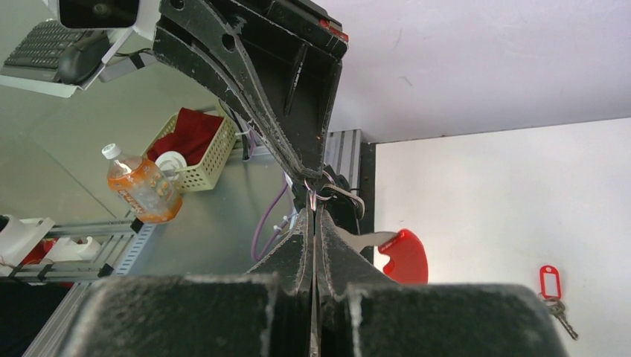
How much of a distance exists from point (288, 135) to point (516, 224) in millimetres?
507

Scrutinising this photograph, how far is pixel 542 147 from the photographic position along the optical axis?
2.042 feet

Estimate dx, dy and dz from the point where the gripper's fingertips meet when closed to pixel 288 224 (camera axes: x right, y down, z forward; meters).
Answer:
(-0.057, 0.075, 0.485)

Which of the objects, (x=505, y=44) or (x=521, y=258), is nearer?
(x=521, y=258)

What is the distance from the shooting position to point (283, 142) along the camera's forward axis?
0.154m

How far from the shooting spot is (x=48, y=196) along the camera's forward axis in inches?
55.29

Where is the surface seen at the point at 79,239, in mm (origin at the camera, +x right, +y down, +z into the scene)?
(-574, 146, 765)

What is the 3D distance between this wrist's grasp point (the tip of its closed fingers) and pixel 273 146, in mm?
41

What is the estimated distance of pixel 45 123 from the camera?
1264 millimetres

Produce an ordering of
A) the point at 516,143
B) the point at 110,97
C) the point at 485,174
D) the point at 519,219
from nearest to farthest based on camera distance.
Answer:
1. the point at 519,219
2. the point at 485,174
3. the point at 516,143
4. the point at 110,97

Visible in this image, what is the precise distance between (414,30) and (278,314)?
0.691 m

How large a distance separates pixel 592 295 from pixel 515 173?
9.40 inches

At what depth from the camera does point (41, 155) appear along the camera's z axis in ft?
4.420

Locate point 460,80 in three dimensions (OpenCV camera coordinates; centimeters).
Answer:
(30.4, -21.0, 68.4)

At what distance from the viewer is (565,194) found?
21.10 inches

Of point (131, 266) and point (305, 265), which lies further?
point (131, 266)

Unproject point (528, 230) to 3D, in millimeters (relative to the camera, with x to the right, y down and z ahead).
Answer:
(335, 83, 506)

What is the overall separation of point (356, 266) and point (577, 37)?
29.75 inches

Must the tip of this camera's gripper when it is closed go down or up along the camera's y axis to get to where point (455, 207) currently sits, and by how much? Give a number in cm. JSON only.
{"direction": "down", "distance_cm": 3.4}

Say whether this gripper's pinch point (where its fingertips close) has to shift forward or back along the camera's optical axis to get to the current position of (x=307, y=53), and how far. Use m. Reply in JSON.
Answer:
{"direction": "forward", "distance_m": 0.031}

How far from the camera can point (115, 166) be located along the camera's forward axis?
63.5cm

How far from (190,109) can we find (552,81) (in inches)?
36.99

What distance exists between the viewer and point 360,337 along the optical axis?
0.032 metres

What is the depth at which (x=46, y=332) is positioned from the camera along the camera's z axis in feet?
1.938

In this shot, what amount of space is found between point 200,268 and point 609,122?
0.847 metres

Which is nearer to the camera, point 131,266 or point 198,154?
point 131,266

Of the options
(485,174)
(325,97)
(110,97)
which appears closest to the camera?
(325,97)
